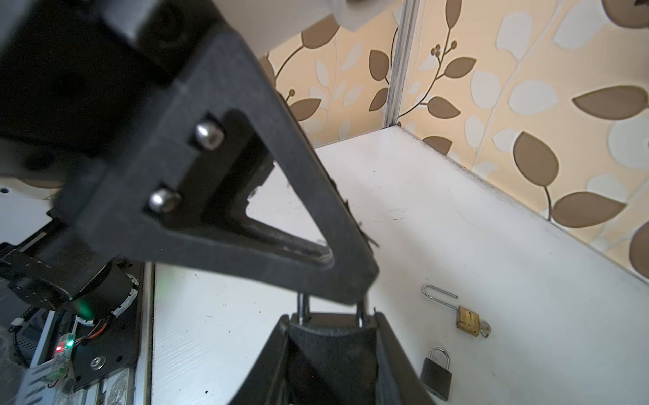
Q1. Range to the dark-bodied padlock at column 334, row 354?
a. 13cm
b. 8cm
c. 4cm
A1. b

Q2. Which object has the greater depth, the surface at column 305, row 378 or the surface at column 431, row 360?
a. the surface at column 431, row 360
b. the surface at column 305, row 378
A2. a

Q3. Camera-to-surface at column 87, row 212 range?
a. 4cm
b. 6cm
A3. b

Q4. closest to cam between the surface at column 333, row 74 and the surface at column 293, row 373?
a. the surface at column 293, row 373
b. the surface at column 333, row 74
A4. a

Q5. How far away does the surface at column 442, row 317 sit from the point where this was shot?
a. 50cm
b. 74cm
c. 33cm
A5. c

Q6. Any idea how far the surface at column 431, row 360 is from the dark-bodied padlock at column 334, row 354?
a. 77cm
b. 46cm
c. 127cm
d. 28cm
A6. d

